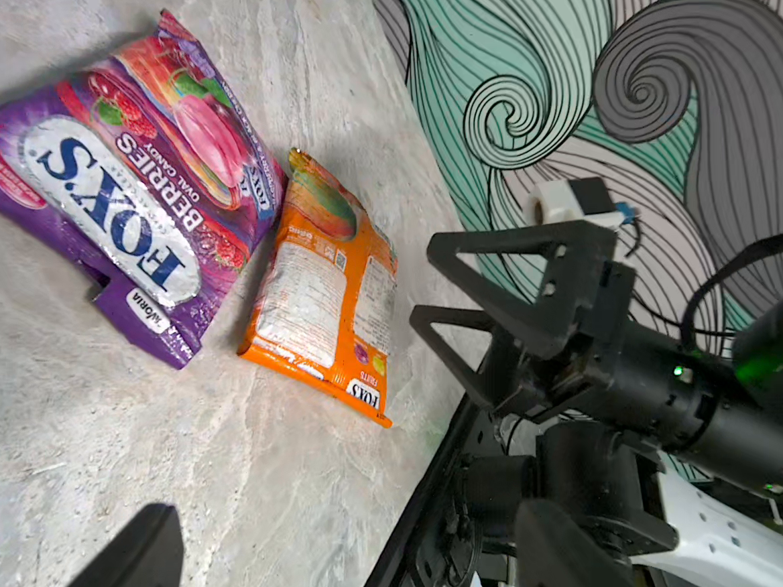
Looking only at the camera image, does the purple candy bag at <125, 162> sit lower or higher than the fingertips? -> The purple candy bag at <125, 162> is higher in the camera image.
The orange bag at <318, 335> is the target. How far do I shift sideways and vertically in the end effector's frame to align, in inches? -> Aligning the claw with the orange bag at <318, 335> in the gripper's own frame takes 0.7 inches to the left and 3.0 inches down.
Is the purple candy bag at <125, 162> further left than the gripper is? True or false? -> True.
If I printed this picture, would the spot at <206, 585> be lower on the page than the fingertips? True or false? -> True.
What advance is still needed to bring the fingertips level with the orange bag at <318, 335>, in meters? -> That'd be 0.174 meters.
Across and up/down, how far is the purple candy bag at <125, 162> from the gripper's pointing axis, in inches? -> It's 4.2 inches to the left and 1.3 inches up in the gripper's frame.
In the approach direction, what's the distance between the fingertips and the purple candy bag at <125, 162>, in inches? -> That'd be 5.9 inches.
